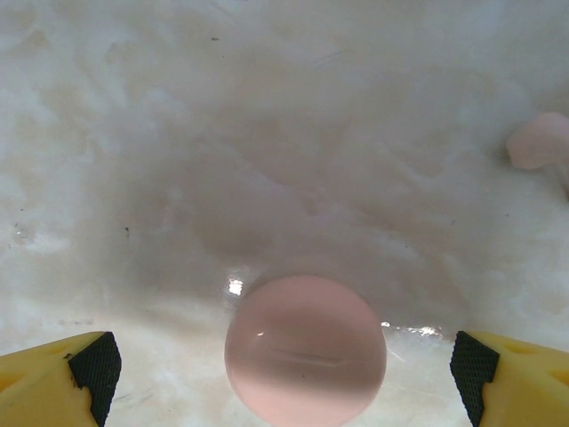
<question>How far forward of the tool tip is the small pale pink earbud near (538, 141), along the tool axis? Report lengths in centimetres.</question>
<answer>Approx. 2.8 centimetres</answer>
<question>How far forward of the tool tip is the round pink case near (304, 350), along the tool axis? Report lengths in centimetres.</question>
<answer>Approx. 1.1 centimetres</answer>
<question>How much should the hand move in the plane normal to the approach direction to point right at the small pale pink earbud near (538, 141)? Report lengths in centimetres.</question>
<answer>7.1 centimetres right / 4.9 centimetres up</answer>
